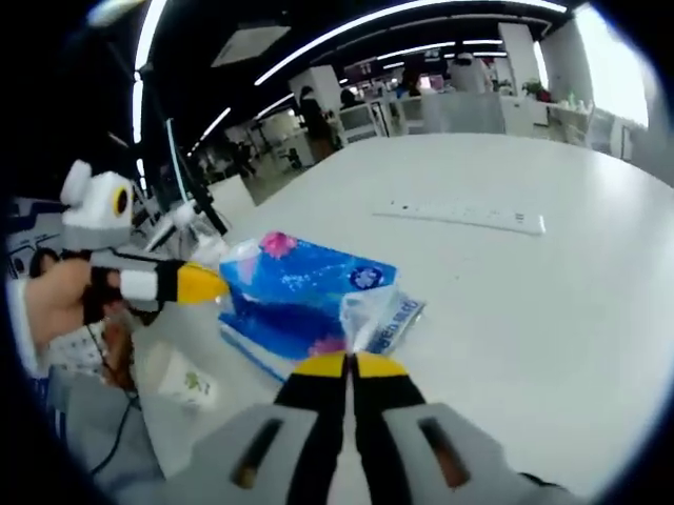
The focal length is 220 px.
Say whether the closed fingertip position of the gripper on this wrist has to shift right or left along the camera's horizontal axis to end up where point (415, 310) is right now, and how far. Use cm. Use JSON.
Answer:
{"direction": "right", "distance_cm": 5.4}

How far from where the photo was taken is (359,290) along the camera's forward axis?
0.137 m

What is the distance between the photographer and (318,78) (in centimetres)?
423.0

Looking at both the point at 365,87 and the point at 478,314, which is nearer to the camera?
the point at 478,314

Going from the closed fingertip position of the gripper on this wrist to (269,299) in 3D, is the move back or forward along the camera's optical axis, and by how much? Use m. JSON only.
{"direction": "forward", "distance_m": 0.027}

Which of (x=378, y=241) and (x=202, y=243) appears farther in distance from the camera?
(x=378, y=241)

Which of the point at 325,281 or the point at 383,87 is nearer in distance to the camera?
the point at 325,281

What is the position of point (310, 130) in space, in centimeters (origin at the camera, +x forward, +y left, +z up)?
(316.4, 60.1, 203.3)

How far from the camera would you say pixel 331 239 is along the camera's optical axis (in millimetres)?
376

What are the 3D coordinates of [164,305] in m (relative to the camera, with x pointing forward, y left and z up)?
(0.424, 0.481, -0.133)

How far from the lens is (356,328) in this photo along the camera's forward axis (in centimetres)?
12.4

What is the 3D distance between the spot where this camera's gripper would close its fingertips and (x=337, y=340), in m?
0.018

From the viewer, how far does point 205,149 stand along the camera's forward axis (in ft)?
14.049

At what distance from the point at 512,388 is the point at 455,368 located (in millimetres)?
59

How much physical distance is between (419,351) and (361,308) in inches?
3.85

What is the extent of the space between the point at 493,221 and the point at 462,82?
237.1 centimetres

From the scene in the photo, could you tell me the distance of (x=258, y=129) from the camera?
469.2 centimetres

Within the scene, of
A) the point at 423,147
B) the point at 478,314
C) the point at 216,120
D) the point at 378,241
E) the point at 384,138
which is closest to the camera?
the point at 478,314

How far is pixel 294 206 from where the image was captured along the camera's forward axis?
561 mm

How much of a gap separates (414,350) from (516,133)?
9.546 feet

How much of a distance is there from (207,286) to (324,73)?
6.246 m

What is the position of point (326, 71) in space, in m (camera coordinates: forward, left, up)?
(4.201, 0.515, 4.761)

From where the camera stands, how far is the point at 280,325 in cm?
14.6

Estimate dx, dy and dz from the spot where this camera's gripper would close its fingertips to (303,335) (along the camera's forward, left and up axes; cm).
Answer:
(0.7, 3.9, 0.3)

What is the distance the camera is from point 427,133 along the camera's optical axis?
1.019 meters

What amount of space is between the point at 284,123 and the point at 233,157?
5.169 feet

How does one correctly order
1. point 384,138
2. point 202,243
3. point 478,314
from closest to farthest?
1. point 478,314
2. point 202,243
3. point 384,138
